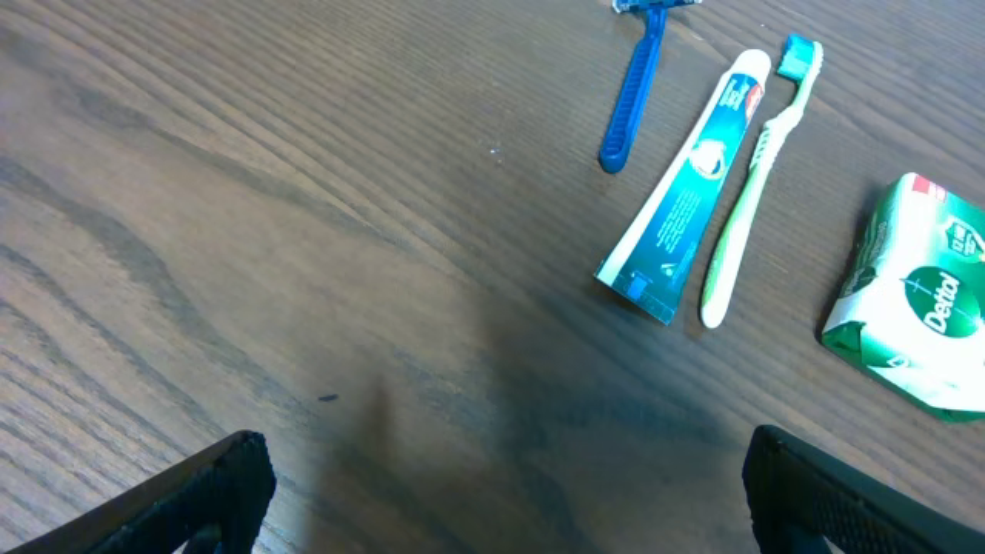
What's the z-distance of the toothpaste at <644, 270> from the camera?
(1) 0.188 metres
(2) 0.301 metres
(3) 0.481 metres
(4) 0.769 metres
Answer:
1
offset fingertips→the blue razor at <627, 114>, gripper frame, all three axes
(1) right 0.059 metres; down 0.039 metres; forward 0.165 metres
(2) right 0.059 metres; up 0.039 metres; forward 0.165 metres
(3) left 0.059 metres; up 0.039 metres; forward 0.165 metres
(4) left 0.059 metres; down 0.039 metres; forward 0.165 metres
Answer:
2
what move, relative to the hand itself, reaches the brush at <802, 62>
(1) left 0.156 metres; down 0.060 metres; forward 0.205 metres
(2) right 0.156 metres; down 0.060 metres; forward 0.205 metres
(3) left 0.156 metres; up 0.060 metres; forward 0.205 metres
(4) right 0.156 metres; up 0.060 metres; forward 0.205 metres
Answer:
4
How much approach distance remains between the fingertips and the green packet at <904, 331>?
(1) 0.160 metres
(2) 0.077 metres
Answer:
2
The green packet at <904, 331> sideways from the fingers: how far?
(1) right 0.144 metres
(2) left 0.144 metres
Answer:
1
Check whether the toothpaste at <644, 270> lies right of the TCP.
(1) No
(2) Yes
Answer:
2
